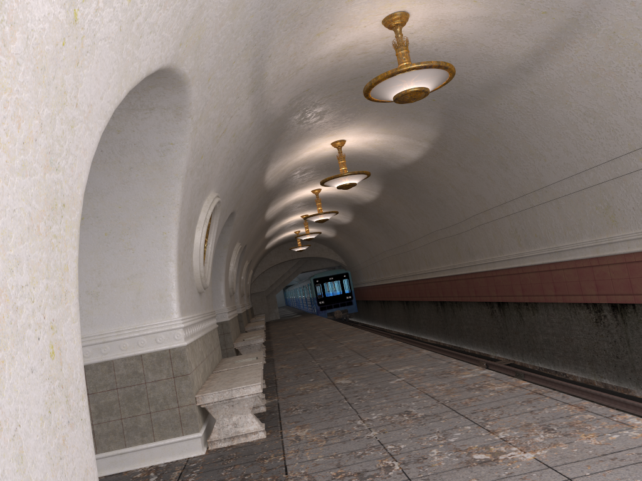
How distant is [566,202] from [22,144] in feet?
26.6

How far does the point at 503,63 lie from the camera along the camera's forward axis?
6.99 meters

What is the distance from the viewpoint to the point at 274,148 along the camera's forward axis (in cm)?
898

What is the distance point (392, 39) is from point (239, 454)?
4.89m

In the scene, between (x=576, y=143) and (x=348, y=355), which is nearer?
(x=576, y=143)

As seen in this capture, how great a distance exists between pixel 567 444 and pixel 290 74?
15.2 ft

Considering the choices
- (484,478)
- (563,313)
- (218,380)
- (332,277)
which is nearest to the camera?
(484,478)

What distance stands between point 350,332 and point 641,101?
965 cm

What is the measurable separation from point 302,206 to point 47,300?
16.1m

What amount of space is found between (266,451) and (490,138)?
6407 millimetres

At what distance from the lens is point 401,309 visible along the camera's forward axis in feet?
68.1

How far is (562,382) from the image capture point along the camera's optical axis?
27.5 feet

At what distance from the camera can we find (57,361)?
2.06 m

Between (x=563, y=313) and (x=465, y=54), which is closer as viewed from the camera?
(x=465, y=54)

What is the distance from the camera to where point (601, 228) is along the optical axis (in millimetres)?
7796

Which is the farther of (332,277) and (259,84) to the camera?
(332,277)

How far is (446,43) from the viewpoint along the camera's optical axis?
22.4ft

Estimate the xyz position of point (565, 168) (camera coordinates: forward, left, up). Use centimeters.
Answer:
(802, -353, 104)

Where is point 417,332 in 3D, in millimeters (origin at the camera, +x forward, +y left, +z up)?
(19144, -3314, -3184)

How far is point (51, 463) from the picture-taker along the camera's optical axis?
73.8 inches

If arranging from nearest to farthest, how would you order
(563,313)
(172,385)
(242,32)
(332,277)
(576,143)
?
(242,32) < (172,385) < (576,143) < (563,313) < (332,277)

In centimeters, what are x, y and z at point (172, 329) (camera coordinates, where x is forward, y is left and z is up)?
(502, 135, -80)

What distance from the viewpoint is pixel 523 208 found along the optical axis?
9688 mm
